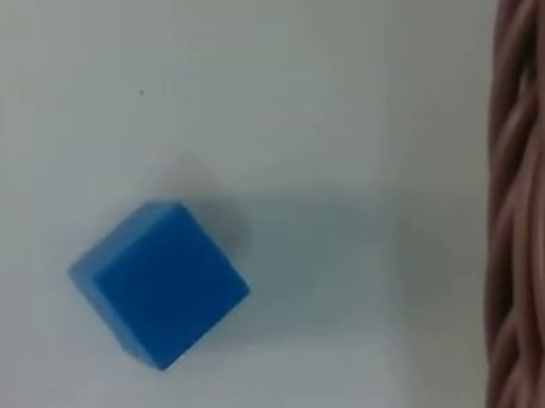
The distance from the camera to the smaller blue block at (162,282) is 262 millimetres.
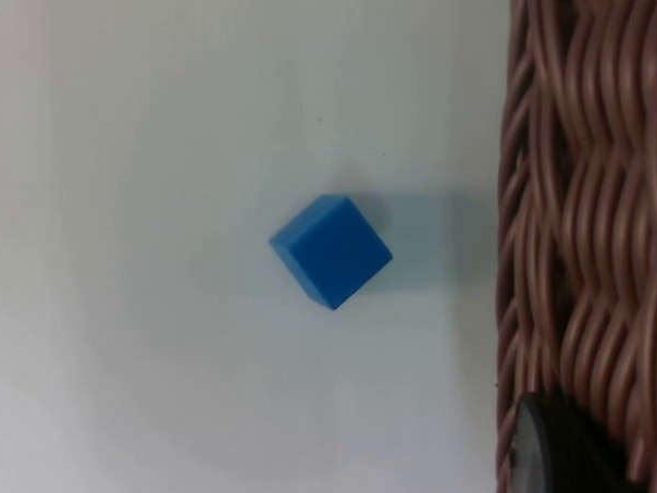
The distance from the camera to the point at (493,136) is 286 millimetres.
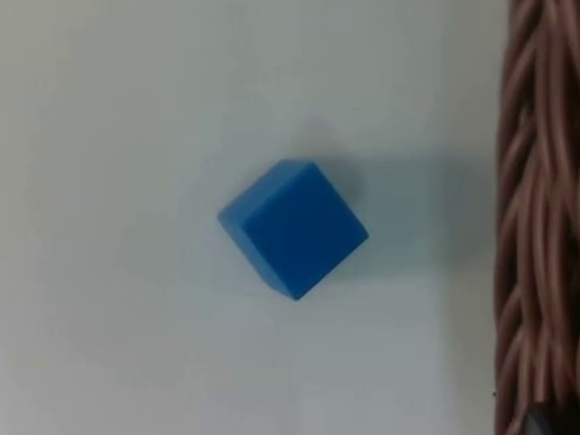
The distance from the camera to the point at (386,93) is 276 millimetres.
